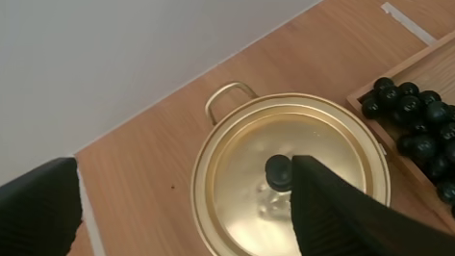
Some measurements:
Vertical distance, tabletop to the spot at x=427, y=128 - 4.8 centimeters
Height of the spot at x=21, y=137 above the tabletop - 7.8 centimeters
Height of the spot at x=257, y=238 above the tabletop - 7.0 centimeters
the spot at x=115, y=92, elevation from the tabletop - 6.0 centimeters
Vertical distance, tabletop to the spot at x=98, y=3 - 17.9 centimeters
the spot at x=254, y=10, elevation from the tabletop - 5.3 centimeters
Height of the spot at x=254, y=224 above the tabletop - 7.1 centimeters
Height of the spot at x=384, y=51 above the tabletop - 0.0 centimeters
